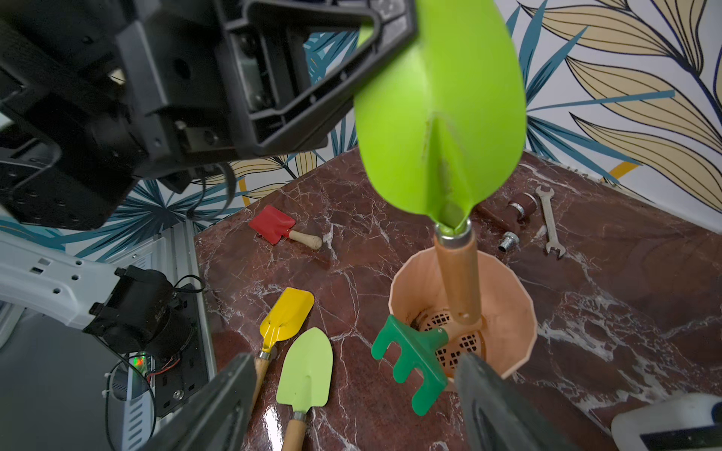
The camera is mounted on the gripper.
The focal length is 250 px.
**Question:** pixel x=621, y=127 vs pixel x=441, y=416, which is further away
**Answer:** Pixel x=621, y=127

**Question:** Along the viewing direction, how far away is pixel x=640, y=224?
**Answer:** 15.8 inches

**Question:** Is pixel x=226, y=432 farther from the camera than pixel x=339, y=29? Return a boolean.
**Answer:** False

